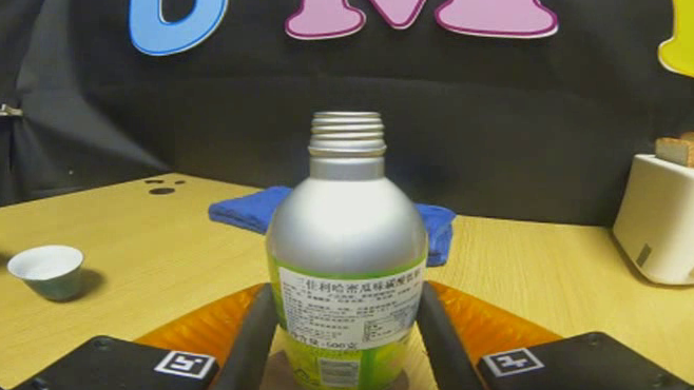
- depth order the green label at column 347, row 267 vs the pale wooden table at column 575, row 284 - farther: the pale wooden table
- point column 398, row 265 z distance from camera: 0.112 metres
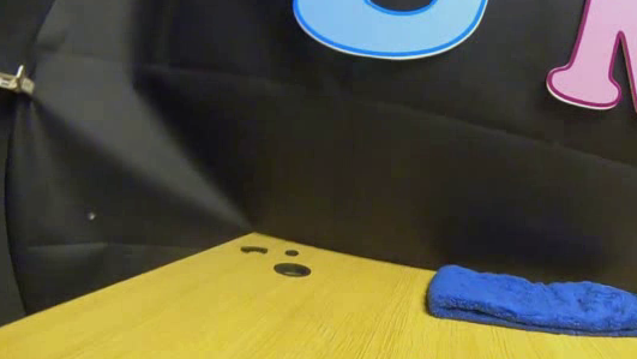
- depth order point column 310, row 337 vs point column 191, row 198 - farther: point column 191, row 198
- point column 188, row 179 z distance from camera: 0.732 metres
